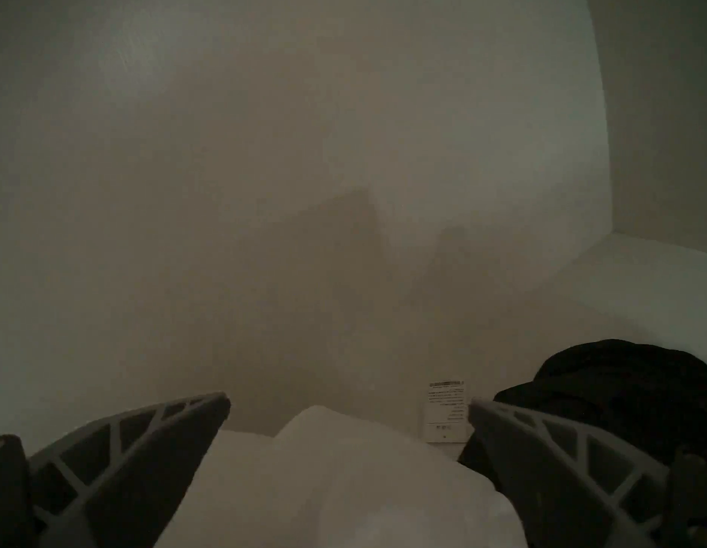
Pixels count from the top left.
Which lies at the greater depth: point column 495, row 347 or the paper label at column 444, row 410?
Point column 495, row 347.
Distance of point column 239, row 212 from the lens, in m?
About 0.363m.
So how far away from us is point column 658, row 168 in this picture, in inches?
About 21.2in.
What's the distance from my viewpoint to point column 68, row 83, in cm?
About 26.9cm.
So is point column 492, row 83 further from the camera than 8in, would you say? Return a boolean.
True
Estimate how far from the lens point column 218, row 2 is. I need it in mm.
About 306mm.
